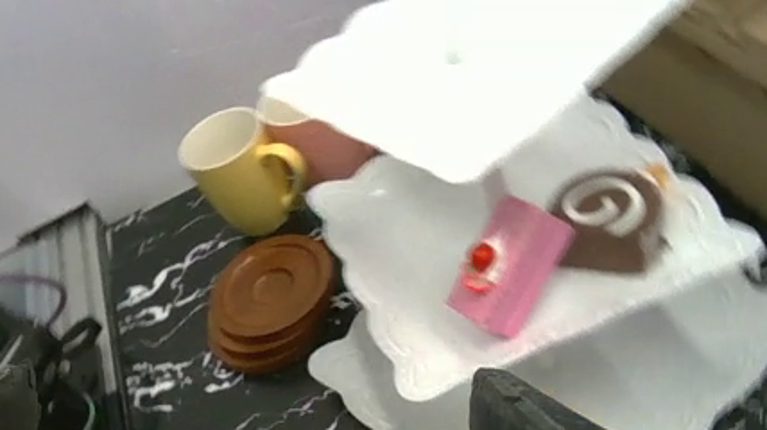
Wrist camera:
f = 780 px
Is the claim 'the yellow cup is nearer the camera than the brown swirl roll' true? no
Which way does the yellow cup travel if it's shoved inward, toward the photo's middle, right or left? right
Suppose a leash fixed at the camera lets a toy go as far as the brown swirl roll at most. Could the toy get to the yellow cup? no
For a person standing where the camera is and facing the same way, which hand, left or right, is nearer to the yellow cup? left
